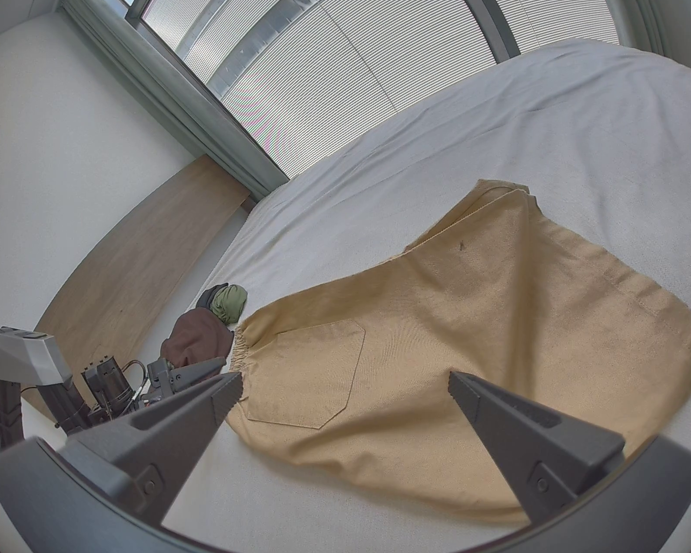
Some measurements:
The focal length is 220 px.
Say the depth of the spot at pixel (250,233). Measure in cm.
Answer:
92.3 centimetres
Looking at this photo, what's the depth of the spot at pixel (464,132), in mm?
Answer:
386 millimetres
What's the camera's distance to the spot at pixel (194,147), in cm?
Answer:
108.0 centimetres
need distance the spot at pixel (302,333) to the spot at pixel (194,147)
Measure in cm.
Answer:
145.1 centimetres
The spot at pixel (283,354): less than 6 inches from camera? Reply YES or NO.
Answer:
NO
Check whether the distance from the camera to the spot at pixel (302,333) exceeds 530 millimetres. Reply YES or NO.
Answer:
NO
